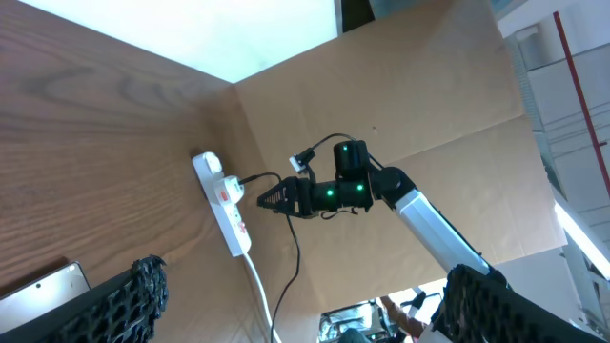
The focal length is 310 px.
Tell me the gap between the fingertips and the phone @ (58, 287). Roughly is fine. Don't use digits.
eleven inches
